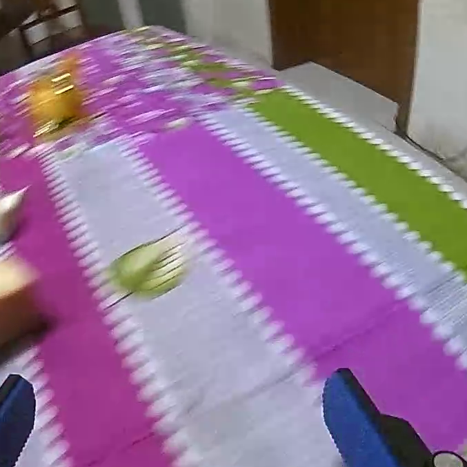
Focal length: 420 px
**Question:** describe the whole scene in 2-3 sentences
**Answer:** A surface covered with a striped purple, pale grey and green cloth fills most of the frame, with a green leaf-shaped item near the middle and a yellow-orange object toward the upper left. Two blue gripper tips show at the bottom, and a pale wall and brown door-like panel are in the background. The image is motion-blurred.

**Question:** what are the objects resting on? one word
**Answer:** Tablecloth

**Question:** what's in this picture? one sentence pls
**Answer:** A blurry view of a striped purple, white and green cloth with a few small objects on it, including a green leaf-like item, and blue gripper fingers at the bottom edge.

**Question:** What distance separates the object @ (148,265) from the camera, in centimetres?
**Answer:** 21.3 centimeters

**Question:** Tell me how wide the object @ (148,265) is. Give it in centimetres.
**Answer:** 4.0 centimeters

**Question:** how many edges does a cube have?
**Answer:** 12 edges

